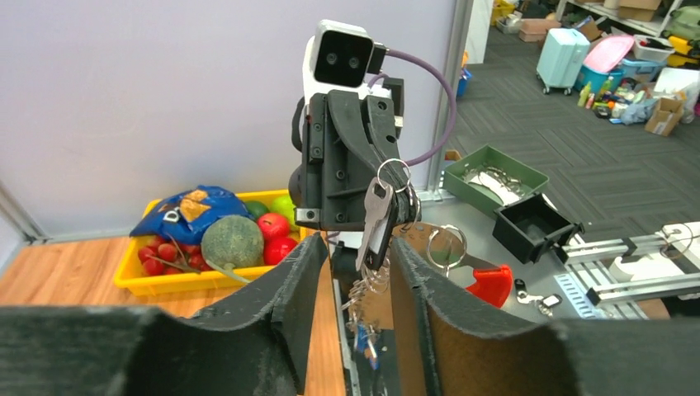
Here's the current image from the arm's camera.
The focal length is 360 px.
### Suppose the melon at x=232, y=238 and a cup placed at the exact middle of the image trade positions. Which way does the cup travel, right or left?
Left.

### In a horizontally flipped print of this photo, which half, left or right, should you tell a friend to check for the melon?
Right.

